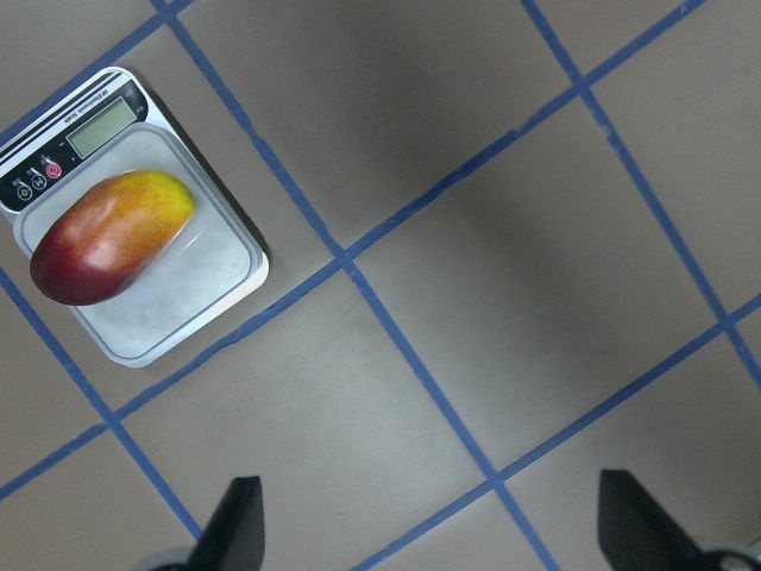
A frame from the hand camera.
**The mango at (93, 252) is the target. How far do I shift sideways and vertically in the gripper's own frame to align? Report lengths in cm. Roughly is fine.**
Shift 21 cm to the left and 6 cm up.

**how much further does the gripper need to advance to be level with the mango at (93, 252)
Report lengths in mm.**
213 mm from the fingertips.

